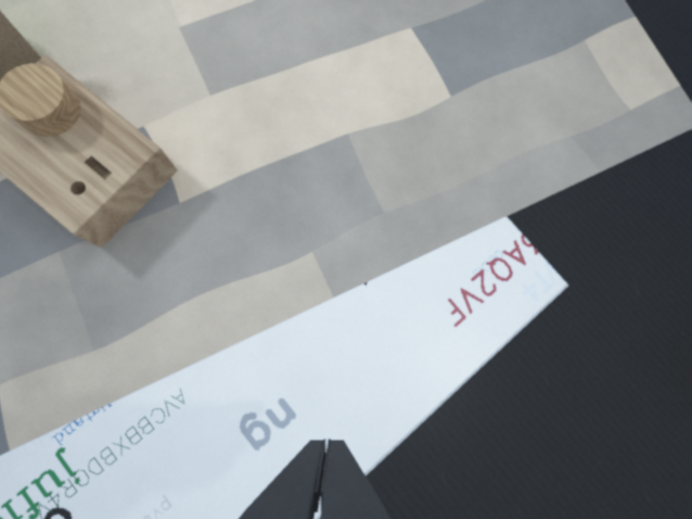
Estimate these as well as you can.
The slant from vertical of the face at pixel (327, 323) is 90 deg.
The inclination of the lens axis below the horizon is 78 deg.
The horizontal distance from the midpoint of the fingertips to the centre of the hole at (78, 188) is 6.8 inches.
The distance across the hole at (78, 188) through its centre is 0.3 inches.
